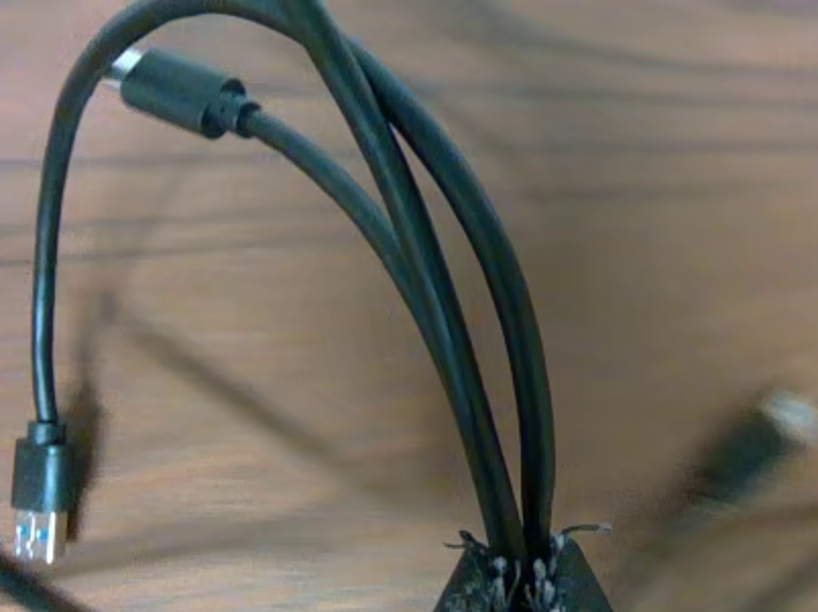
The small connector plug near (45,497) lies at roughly 17 centimeters from the camera.
